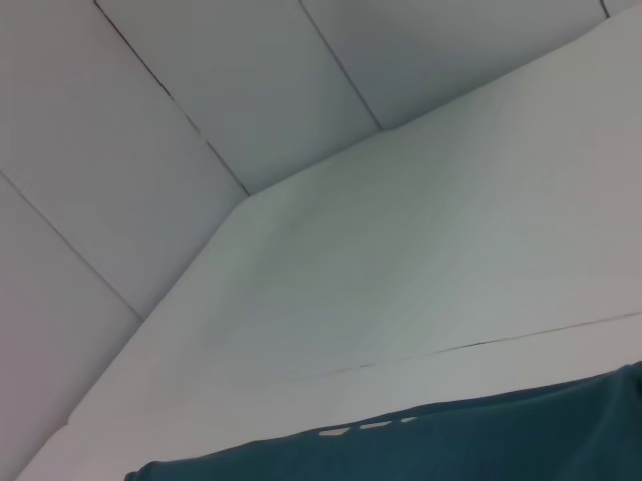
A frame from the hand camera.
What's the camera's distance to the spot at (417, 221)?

~70.6 centimetres

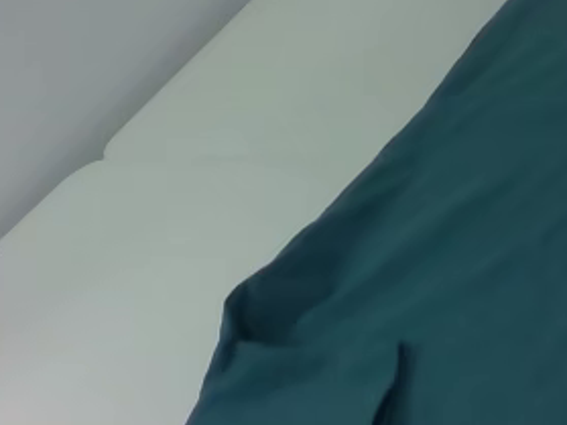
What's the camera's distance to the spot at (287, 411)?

~47.6 centimetres

